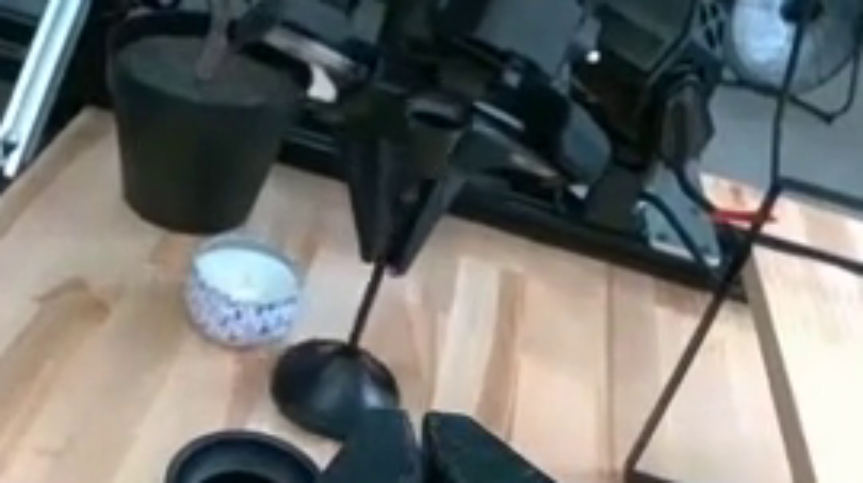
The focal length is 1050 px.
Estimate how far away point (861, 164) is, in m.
3.105
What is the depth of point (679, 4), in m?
0.610
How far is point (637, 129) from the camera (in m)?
0.667
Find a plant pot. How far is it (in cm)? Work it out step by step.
Pixel: (199, 129)
Edge pixels: (110, 87), (269, 163)
Apparent size = sqrt((269 - 110)**2 + (163 - 87)**2) = 176 px
Actual size ~ 9.8 cm
Depth = focal length * actual size / apparent size = 1050 * 9.8 / 176 = 58.5 cm
